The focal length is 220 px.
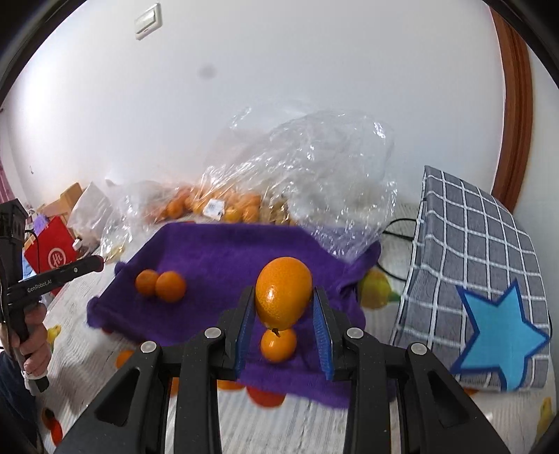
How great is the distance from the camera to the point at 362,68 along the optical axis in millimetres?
279

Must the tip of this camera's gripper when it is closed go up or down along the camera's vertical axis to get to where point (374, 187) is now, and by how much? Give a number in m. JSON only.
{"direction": "up", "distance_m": 0.097}

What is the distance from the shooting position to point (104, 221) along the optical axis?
49.6 centimetres

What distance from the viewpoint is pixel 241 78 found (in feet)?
1.106

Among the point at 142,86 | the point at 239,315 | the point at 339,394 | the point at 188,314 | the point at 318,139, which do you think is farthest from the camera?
the point at 142,86

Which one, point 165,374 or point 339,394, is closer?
point 165,374

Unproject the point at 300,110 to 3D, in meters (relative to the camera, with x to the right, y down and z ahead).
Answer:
(0.033, -0.241, 0.361)

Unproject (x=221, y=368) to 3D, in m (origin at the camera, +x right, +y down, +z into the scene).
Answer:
(-0.022, 0.047, 0.065)

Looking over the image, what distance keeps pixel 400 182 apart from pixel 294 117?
0.829 feet

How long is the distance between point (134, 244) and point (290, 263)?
41.6cm

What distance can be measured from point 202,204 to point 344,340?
425mm

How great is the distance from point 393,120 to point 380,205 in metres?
0.220

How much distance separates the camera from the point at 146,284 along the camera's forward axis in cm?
24.3

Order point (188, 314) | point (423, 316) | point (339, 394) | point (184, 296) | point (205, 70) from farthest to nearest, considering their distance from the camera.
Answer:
point (205, 70)
point (184, 296)
point (188, 314)
point (423, 316)
point (339, 394)

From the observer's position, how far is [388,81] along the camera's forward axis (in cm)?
28.0

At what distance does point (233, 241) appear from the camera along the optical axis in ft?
1.087

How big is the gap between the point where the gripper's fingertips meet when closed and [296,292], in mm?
22

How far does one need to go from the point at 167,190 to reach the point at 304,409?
0.495 m

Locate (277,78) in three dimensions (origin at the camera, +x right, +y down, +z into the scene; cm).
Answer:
(-1.0, -30.0, 32.8)

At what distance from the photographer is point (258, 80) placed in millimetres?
335

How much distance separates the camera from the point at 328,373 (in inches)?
2.58

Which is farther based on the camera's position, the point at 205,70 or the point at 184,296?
the point at 205,70

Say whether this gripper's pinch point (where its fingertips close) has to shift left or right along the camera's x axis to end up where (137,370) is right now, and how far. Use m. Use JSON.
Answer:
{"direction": "left", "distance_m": 0.052}

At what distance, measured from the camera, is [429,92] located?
0.869 ft

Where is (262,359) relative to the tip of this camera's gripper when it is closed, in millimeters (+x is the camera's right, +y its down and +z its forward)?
(-21, 79, 50)

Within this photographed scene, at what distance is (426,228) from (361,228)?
9.0cm

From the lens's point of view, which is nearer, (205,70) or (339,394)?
(339,394)
